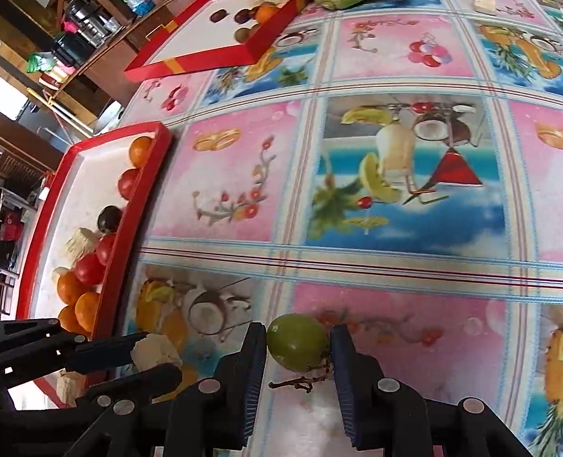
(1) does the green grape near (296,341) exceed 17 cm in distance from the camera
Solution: no
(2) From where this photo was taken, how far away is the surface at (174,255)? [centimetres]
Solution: 21.6 cm.
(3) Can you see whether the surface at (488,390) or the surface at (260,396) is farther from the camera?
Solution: The surface at (260,396) is deeper.
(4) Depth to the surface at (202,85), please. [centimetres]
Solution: I'd estimate 30.6 cm.
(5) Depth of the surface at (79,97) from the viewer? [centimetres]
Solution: About 148.8 cm.
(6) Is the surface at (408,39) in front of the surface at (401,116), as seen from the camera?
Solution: no
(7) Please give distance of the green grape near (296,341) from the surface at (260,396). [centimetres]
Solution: I get 6.6 cm.
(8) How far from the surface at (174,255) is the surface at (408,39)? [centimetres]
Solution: Approximately 28.9 cm.
